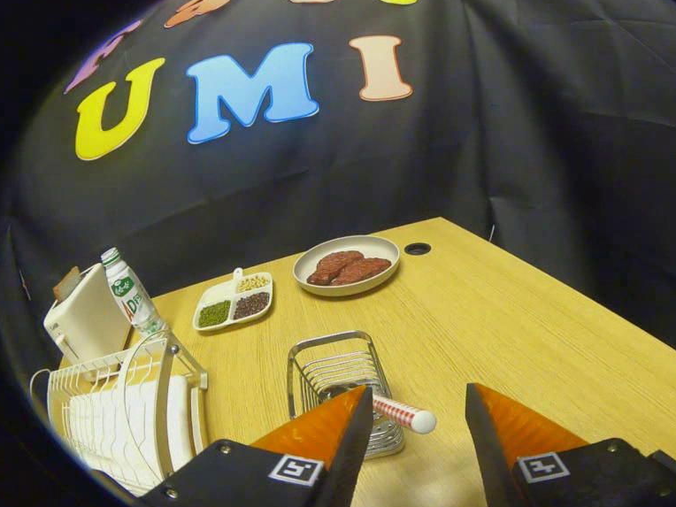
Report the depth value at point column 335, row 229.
approximately 82.2 centimetres
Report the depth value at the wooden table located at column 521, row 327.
approximately 28.3 centimetres
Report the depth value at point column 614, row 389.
approximately 14.5 centimetres
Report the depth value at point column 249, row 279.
approximately 57.1 centimetres
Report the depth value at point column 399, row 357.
approximately 30.3 centimetres
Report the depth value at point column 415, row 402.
approximately 23.3 centimetres
